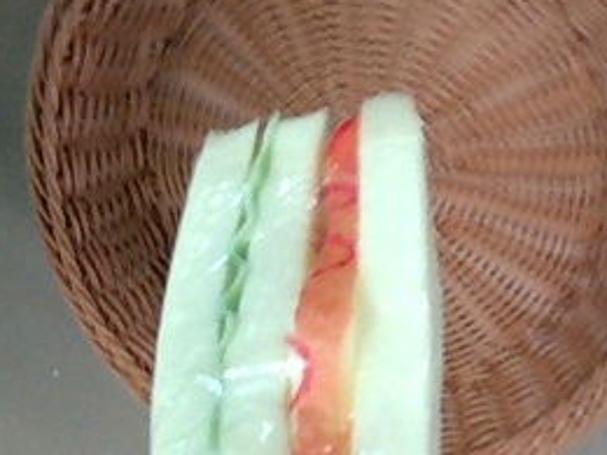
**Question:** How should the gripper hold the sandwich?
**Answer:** Gently, without squashing it

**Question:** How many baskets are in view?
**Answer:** There is one basket.

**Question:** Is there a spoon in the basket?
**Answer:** No, there is no spoon in the basket.

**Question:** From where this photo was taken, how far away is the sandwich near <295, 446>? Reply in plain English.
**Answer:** Approximately 131 mm.

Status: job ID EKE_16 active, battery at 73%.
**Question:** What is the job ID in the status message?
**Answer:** The job ID is EKE_16.

